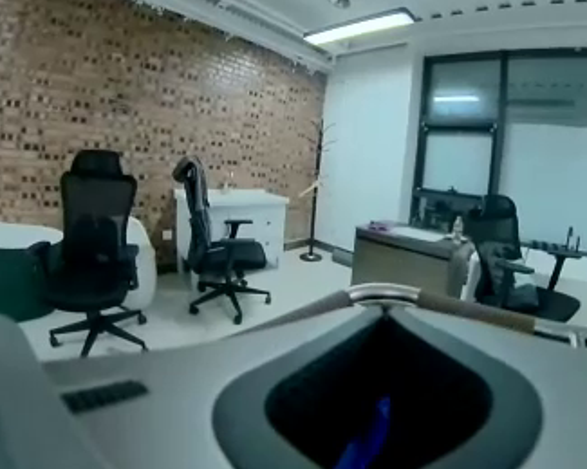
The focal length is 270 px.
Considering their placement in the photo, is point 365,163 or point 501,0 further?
point 365,163

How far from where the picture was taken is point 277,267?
3334 mm

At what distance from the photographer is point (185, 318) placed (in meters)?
2.257

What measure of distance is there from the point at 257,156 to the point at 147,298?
190.1cm

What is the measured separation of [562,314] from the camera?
1111 millimetres

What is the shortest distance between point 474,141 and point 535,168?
0.741 meters

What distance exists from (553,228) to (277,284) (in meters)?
2.904

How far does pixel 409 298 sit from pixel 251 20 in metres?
3.346

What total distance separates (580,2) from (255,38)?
136.36 inches

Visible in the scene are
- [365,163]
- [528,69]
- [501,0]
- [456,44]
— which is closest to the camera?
[501,0]

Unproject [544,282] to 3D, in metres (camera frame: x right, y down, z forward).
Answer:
(1.859, 0.499, 1.558)

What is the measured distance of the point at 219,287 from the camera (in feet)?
8.085

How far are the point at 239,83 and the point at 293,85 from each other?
774 mm

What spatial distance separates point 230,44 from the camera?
2616mm

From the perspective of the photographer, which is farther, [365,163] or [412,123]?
[365,163]

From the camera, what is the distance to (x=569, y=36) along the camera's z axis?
1231 mm

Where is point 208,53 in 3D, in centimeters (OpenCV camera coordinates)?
(-100.1, -178.8, 252.8)

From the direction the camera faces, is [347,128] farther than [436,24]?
Yes

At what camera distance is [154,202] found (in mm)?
2730

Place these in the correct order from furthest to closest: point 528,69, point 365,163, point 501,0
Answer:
1. point 365,163
2. point 528,69
3. point 501,0

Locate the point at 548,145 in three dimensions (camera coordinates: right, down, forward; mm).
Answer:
(2471, -783, 1801)

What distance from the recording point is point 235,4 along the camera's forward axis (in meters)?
2.205

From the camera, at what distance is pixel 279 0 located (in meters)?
2.331
